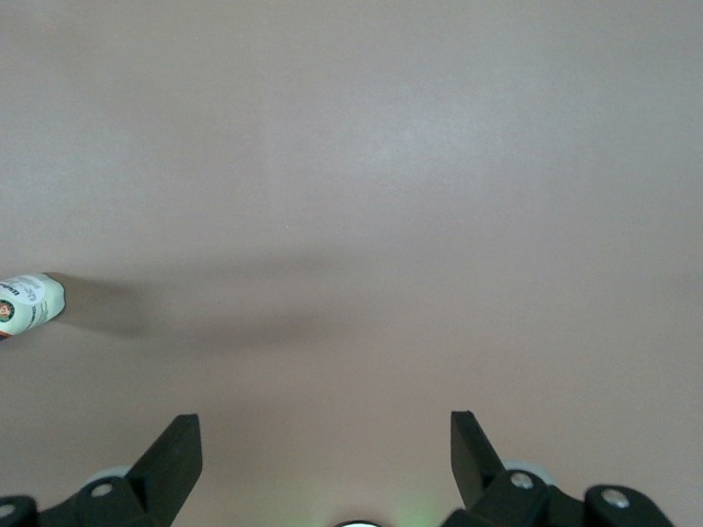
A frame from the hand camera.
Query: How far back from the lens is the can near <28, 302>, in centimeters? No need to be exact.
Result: 55 cm
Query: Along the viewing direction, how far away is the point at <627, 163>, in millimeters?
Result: 601 mm
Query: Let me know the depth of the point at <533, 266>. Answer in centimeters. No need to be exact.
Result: 63 cm
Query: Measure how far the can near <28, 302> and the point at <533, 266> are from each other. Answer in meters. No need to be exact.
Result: 0.70 m
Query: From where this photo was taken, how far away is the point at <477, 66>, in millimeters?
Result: 578 mm
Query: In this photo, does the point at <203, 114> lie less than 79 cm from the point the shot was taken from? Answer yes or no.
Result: Yes
